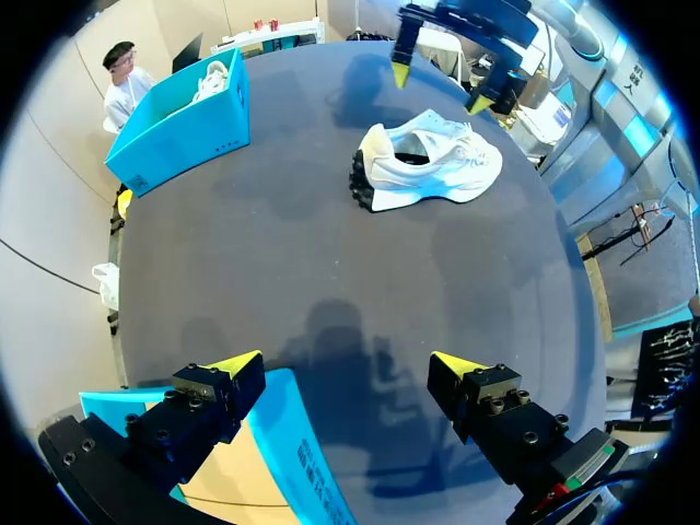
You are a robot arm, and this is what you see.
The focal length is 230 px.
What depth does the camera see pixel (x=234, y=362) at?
9.1 centimetres.
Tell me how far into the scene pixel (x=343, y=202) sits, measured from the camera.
About 34.1 centimetres.
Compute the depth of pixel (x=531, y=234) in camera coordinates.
Somewhere near 33.9 centimetres.
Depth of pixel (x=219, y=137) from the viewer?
I'd say 33.5 centimetres.
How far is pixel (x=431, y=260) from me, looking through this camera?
31.6 centimetres or so.
